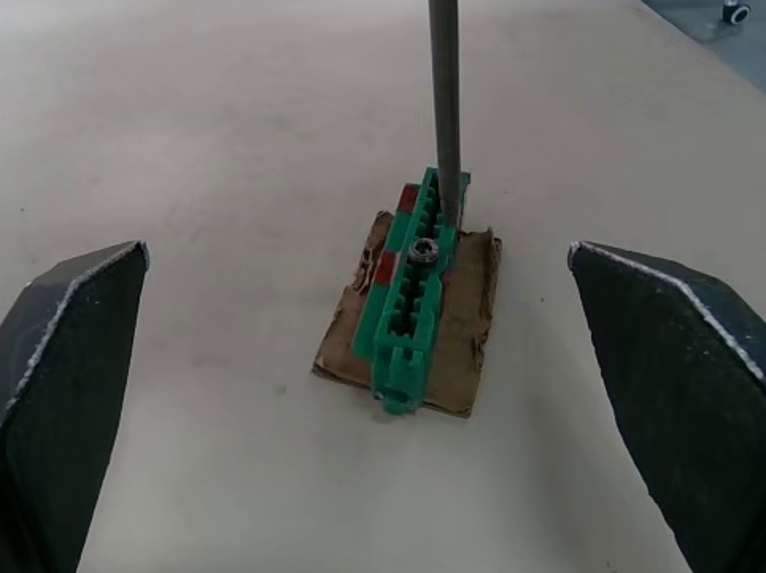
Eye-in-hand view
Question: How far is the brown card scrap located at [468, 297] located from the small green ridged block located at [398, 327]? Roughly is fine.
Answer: Close to 19 mm.

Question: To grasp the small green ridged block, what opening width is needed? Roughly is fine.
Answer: Something like 12 mm.

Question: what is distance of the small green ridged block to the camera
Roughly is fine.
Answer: 100 mm from the camera.

